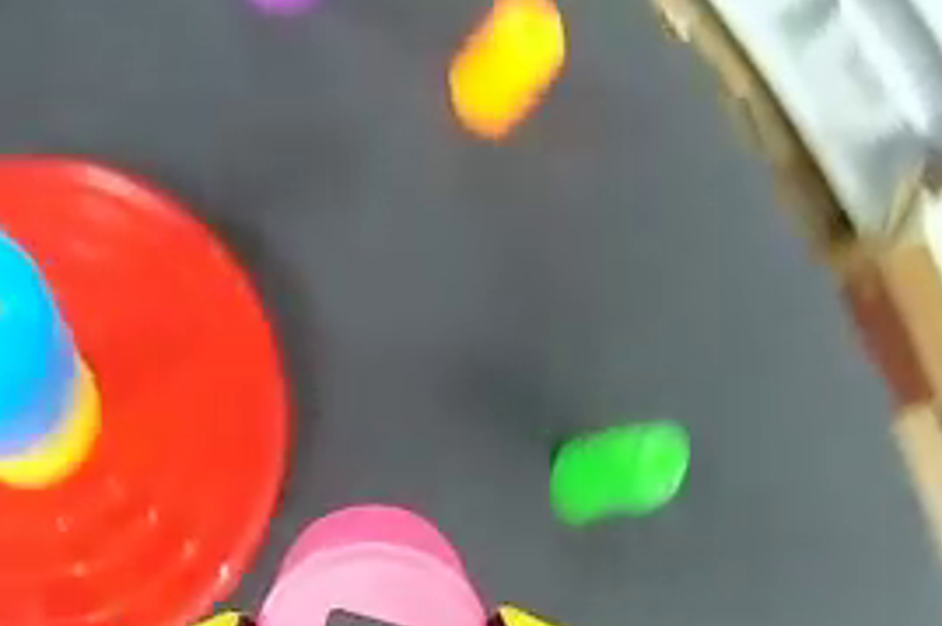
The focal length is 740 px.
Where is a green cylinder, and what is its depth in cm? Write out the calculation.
Position in the image: (614, 470)
Opposite edges: (613, 429), (627, 516)
Apparent span = √((627 − 613)² + (516 − 429)²) = 88 px
Actual span ≈ 3.2 cm
Depth = focal length × actual span ÷ apparent span = 740 × 3.2 ÷ 88 = 26.9 cm
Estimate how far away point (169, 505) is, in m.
0.217
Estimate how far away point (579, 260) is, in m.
0.314
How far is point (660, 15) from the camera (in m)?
0.372
